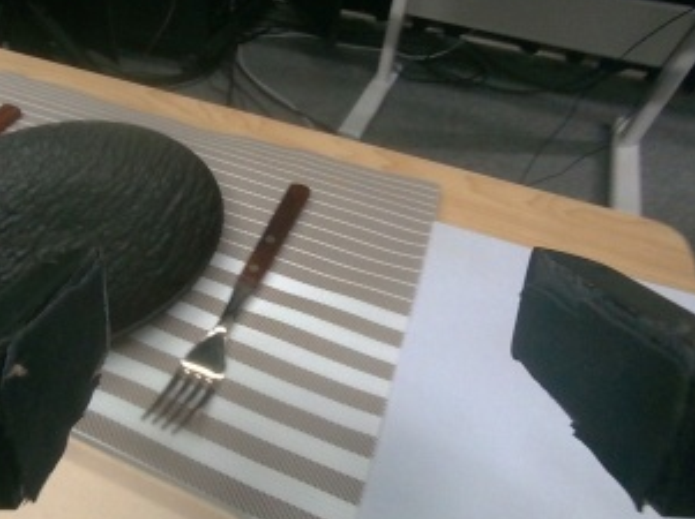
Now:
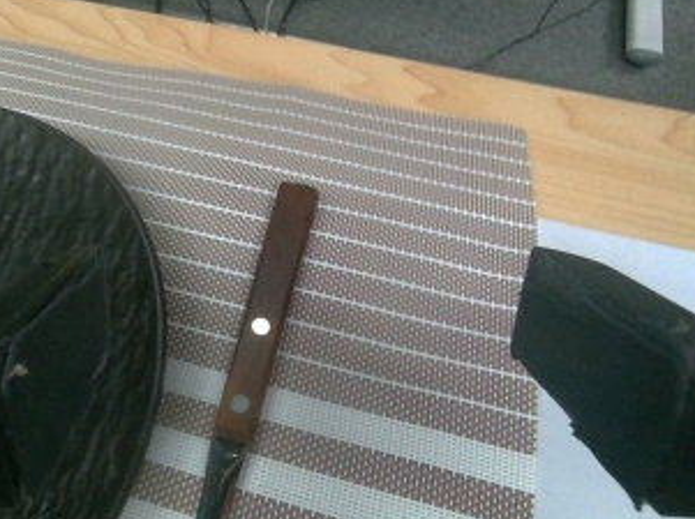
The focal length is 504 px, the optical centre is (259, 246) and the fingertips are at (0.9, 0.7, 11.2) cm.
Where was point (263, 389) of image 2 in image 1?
[265, 269]
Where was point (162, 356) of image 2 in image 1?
[215, 247]
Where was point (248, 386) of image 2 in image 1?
[260, 262]
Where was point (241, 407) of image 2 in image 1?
[254, 269]
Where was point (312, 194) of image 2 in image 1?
[306, 193]
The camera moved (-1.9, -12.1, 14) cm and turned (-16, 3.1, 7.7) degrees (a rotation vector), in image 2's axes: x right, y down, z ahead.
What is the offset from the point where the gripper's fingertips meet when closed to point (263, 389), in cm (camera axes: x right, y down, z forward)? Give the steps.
Match in image 1: (265, 269)
Lens distortion: small
Corrected for the turn = (265, 269) rotated by (16, -3.1, -7.7) degrees = (231, 127)
Parallax in y = 127 - 389 = -262 px
Pixels from centre = 127 - 246 = -119 px
Depth = (focal length × move down - pixels from centre × move ahead) / parallax = (504 × (-12.1) - (-119) × 14) / (-262) = (-6098.4 - (-1666)) / (-262) = -4432.4 / (-262) = 16.9 cm
Right of the camera = (x - centre x) × depth / focal length = (263 - 259) × 16.9 / 504 = 0.1 cm
Down from the camera = (y - centre y) × depth / focal length = (389 - 246) × 16.9 / 504 = 4.8 cm
From the fingertips = (right, down, depth) - fingertips = (0.1, 4.8, 16.9) - (0.9, 0.7, 11.2) = (-0.8, 4.1, 5.7) cm
If I closed now, would that point be between the fingertips? no
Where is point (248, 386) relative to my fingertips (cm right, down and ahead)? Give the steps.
Match in image 1: (260, 262)
Lens distortion: small
Corrected for the turn = (260, 262) rotated by (16, -3.1, -7.7) degrees = (225, 121)
Parallax in y = 121 - 386 = -265 px
Pixels from centre = 121 - 246 = -125 px
Depth = (focal length × move down - pixels from centre × move ahead) / parallax = (504 × (-12.1) - (-125) × 14) / (-265) = (-6098.4 - (-1750)) / (-265) = -4348.4 / (-265) = 16.4 cm
Right of the camera = (x - centre x) × depth / focal length = (248 - 259) × 16.4 / 504 = -0.4 cm
Down from the camera = (y - centre y) × depth / focal length = (386 - 246) × 16.4 / 504 = 4.6 cm
From the fingertips = (right, down, depth) - fingertips = (-0.4, 4.6, 16.4) - (0.9, 0.7, 11.2) = (-1.3, 3.9, 5.2) cm
If I closed now, would that point be between the fingertips? no
